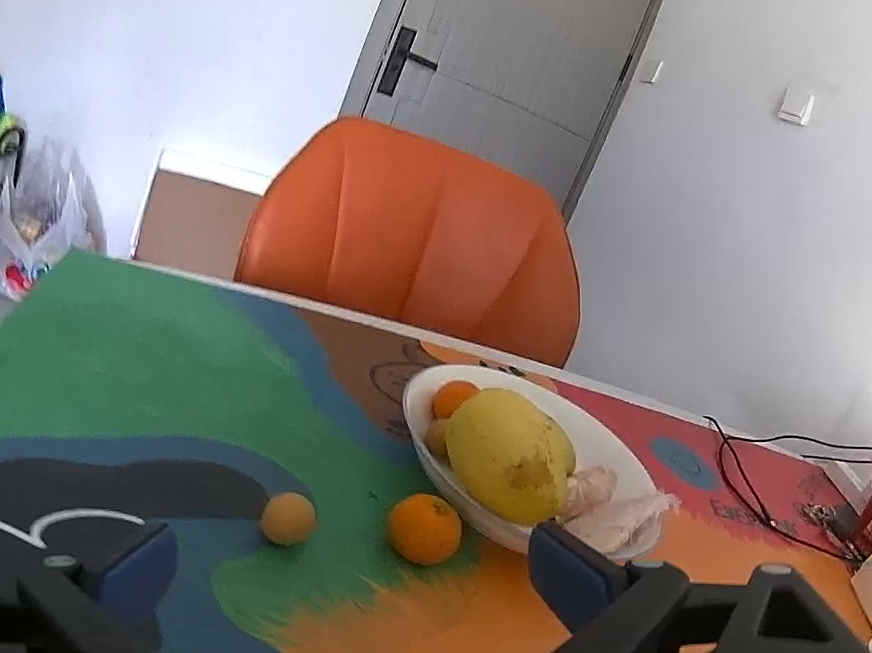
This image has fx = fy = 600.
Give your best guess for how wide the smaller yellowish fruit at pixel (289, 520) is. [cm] Probably around 2.8 centimeters.
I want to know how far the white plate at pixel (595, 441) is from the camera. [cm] Maybe 44.6 centimeters.
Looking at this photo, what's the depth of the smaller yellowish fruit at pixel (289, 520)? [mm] Looks like 287 millimeters.
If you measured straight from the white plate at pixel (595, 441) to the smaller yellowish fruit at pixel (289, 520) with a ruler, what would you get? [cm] The distance is about 27.6 centimeters.
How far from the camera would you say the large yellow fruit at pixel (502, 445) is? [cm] That's 30.0 centimeters.
